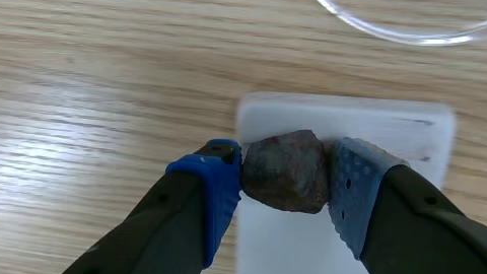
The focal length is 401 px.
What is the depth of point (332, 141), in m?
0.116
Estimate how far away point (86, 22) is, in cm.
11.7
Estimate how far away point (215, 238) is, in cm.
11.9
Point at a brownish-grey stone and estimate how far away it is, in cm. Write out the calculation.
Pixel: (288, 164)
Opposite edges: (242, 171), (326, 171)
Apparent size = 326 - 242 = 84 px
Real size ≈ 2.7 cm
Depth = focal length · real size / apparent size = 401 · 2.7 / 84 = 12.9 cm
